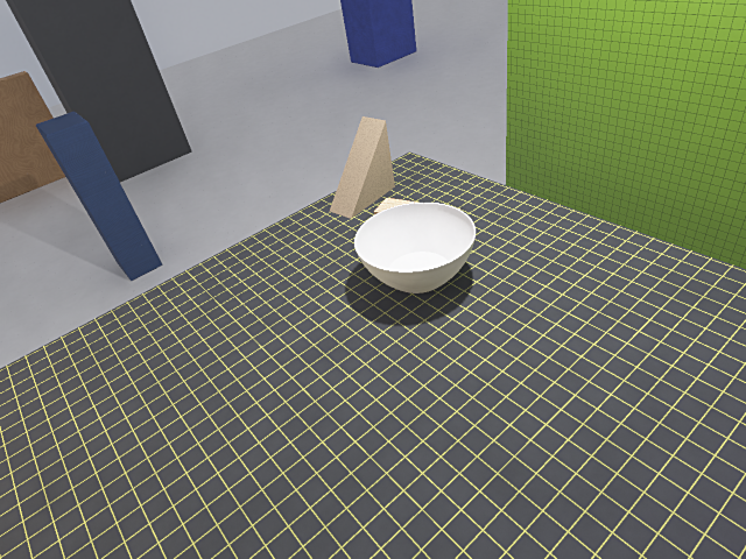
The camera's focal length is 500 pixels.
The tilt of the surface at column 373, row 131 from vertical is 44 deg.
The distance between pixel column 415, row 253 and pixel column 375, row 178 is 7.9 inches.
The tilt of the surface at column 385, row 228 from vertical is 24 deg.
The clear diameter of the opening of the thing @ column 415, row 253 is 6.4 inches.
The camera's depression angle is 38 deg.
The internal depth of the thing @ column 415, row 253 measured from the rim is 2.5 inches.
